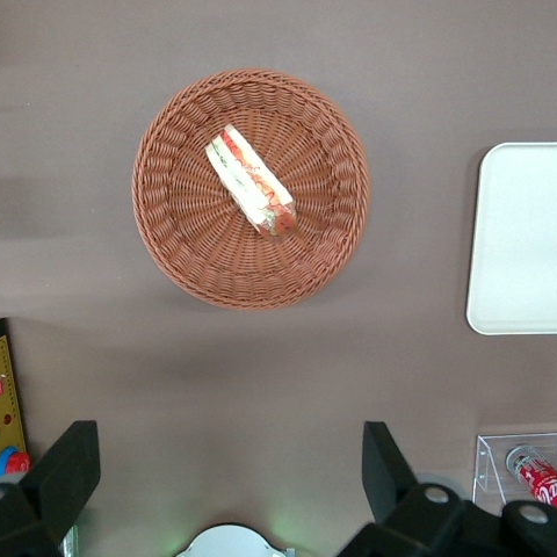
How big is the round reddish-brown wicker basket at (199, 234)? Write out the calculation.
True span ≈ 29.0 cm
Opposite edges: (244, 307), (257, 70)
Apparent span = √((257 − 244)² + (307 − 70)²) = 237 px
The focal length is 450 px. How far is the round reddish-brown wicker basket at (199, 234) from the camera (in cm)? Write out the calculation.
Distance = focal length × true span ÷ apparent span = 450 × 29.0 ÷ 237 = 55.1 cm
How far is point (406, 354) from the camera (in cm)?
66.2
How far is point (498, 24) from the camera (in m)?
0.562
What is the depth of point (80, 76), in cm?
57.4
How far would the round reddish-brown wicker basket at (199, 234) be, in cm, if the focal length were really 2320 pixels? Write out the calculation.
Distance = focal length × true span ÷ apparent span = 2320 × 29.0 ÷ 237 = 283.9 cm
